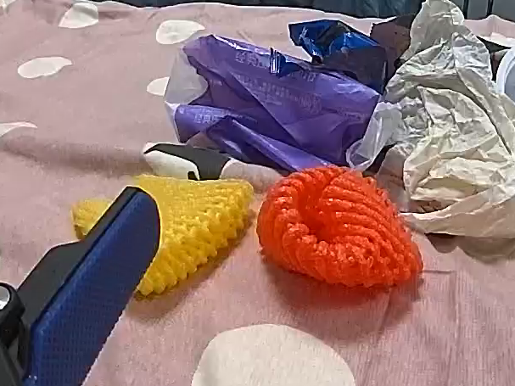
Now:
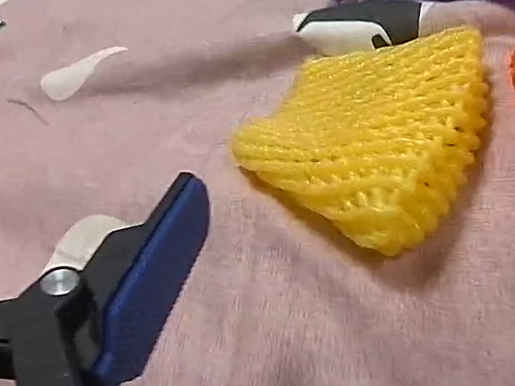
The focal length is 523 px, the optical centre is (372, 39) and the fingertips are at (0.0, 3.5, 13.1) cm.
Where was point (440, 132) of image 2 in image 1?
[182, 234]
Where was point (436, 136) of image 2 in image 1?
[179, 235]
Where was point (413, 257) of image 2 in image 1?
[148, 303]
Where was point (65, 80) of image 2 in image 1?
out of view
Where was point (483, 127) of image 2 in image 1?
[224, 246]
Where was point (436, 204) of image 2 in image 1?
[169, 276]
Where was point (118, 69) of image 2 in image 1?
[23, 139]
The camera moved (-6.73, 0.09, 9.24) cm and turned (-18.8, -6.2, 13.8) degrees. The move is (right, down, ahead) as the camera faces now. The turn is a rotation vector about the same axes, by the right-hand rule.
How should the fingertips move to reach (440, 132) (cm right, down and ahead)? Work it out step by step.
In image 1: (182, 234)
Lens distortion: too large to triangulate
Depth by eye ≈ 15.4 cm
Right of the camera = (x - centre x) × depth / focal length = (440 - 372) × 15.4 / 523 = 2.0 cm
Down from the camera = (y - centre y) × depth / focal length = (132 - 39) × 15.4 / 523 = 2.7 cm
From the fingertips = (right, down, depth) - fingertips = (2.0, 2.7, 15.4) - (0.0, 3.5, 13.1) = (2.0, -0.8, 2.3) cm
Would closing now pinch that exact spot? no
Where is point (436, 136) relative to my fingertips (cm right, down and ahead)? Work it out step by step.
In image 1: (179, 235)
Lens distortion: too large to triangulate
Depth by eye ≈ 15.3 cm
Right of the camera = (x - centre x) × depth / focal length = (436 - 372) × 15.3 / 523 = 1.9 cm
Down from the camera = (y - centre y) × depth / focal length = (136 - 39) × 15.3 / 523 = 2.8 cm
From the fingertips = (right, down, depth) - fingertips = (1.9, 2.8, 15.3) - (0.0, 3.5, 13.1) = (1.9, -0.7, 2.2) cm
Would closing now pinch that exact spot? no
